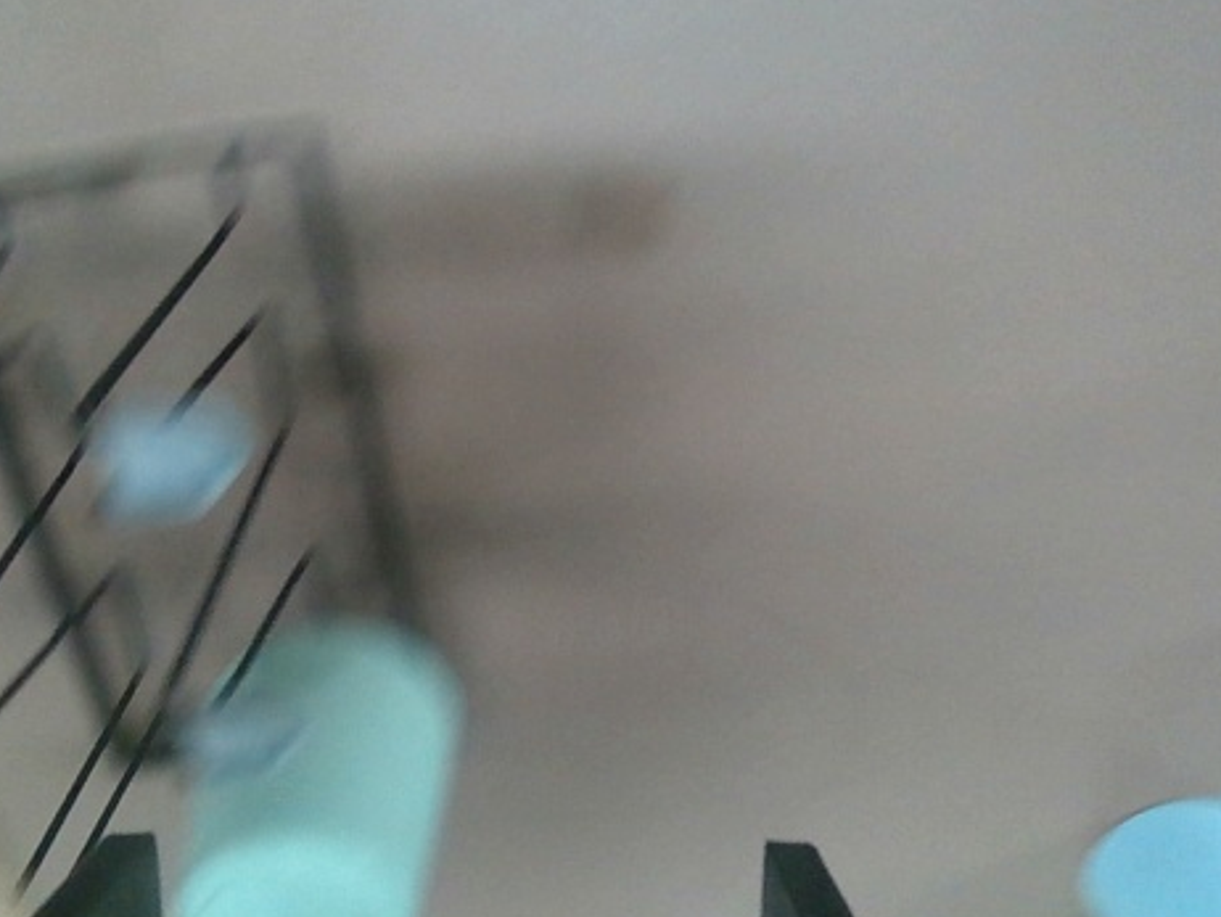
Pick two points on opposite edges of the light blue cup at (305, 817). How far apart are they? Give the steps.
True span ≈ 6.6 cm
Endpoints: (194, 795), (435, 843)
Apparent span = √((435 − 194)² + (843 − 795)²) = 246 px
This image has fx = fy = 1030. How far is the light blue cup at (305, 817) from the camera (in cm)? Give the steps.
Distance = focal length × true span ÷ apparent span = 1030 × 6.6 ÷ 246 = 27.6 cm
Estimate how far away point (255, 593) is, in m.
0.39
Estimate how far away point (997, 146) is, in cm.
31.1
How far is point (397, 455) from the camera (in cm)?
36.0
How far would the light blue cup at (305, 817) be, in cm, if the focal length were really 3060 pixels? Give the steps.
Distance = focal length × true span ÷ apparent span = 3060 × 6.6 ÷ 246 = 82.1 cm
